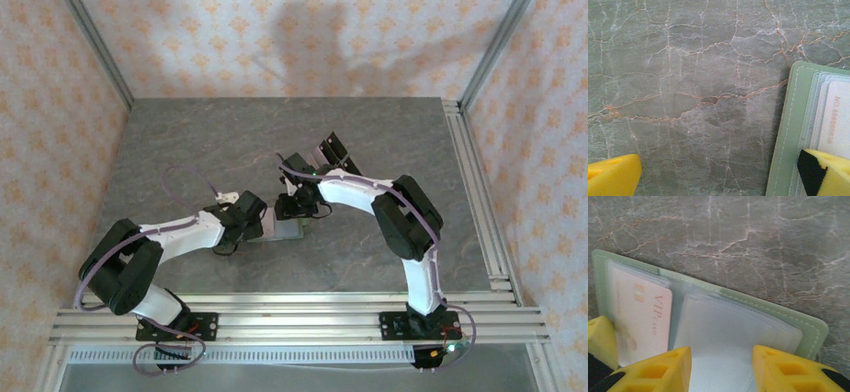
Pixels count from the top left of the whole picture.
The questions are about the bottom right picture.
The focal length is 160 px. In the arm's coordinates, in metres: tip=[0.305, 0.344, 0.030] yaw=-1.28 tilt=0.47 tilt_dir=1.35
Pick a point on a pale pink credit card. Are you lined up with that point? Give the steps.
Pale pink credit card: at (641, 314)
Spot straight below the gripper: (725, 347)
Offset right in the image ≈ -0.061 m
Offset up in the image ≈ 0.015 m
Image right, in the arm's axes = (cos(yaw), sin(yaw)) = (cos(-1.28), sin(-1.28)) = (0.287, -0.958)
Image up, in the arm's axes = (-sin(yaw), cos(yaw)) = (0.958, 0.287)
Move = offset right × image right + offset up × image up = -0.061 × (0.287, -0.958) + 0.015 × (0.958, 0.287) = (-0.003, 0.063) m
New position = tip + move = (0.305, 0.344) + (-0.003, 0.063) = (0.302, 0.407) m
Length of the move = √((-0.003)² + 0.063²) = 0.063 m
Lined up (within 0.02 m)? 0.063 ≥ 0.02, so no
